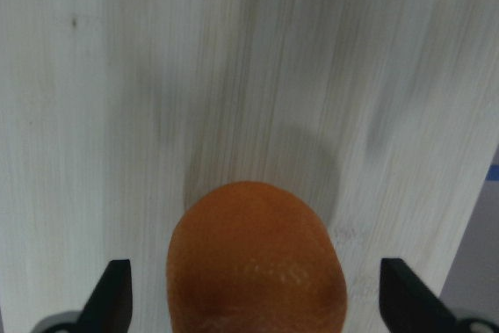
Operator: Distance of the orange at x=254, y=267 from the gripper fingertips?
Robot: 23 millimeters
